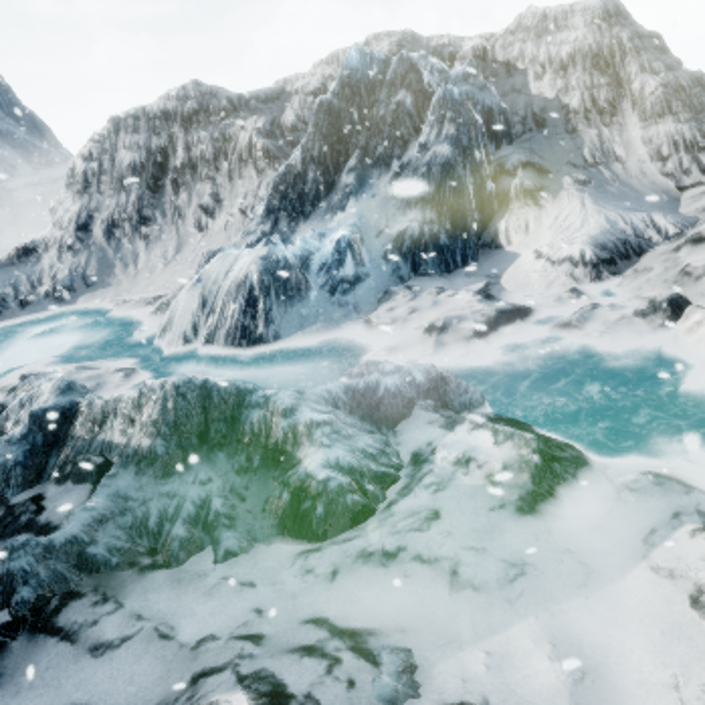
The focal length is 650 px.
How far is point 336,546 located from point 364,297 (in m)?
6.97

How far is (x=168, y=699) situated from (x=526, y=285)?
28.6 ft

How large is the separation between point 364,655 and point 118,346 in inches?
408

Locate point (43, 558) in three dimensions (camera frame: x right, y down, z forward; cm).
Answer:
(-228, 151, 562)

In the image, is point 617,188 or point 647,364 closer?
point 647,364

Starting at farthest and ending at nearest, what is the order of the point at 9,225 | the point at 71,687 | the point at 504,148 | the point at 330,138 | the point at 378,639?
the point at 9,225
the point at 330,138
the point at 504,148
the point at 71,687
the point at 378,639

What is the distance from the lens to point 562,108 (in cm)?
1546

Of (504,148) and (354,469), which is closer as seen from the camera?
(354,469)

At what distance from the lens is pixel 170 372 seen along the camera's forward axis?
11.6 meters

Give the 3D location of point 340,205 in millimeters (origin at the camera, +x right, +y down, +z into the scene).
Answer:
(-235, -3442, 14813)

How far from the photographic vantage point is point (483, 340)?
9325mm

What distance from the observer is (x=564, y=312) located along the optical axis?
9961mm

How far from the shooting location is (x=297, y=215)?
15303 millimetres

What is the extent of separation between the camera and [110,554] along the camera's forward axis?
5.78 m

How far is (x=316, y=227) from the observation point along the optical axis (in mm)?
14695

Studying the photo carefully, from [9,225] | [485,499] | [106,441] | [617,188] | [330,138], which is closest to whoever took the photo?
[485,499]

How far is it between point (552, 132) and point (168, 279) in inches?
413

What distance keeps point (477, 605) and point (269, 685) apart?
1.43 metres

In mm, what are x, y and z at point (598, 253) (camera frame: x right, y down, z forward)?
(4411, -1775, 10910)

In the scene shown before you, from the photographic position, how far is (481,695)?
396cm

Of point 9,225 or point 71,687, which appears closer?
point 71,687

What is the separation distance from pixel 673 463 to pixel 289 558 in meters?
3.49

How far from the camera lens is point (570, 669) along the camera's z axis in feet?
13.1
